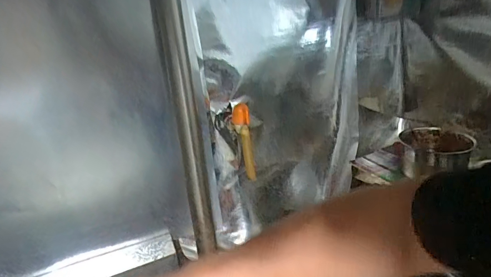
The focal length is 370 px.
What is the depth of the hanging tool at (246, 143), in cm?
83.1
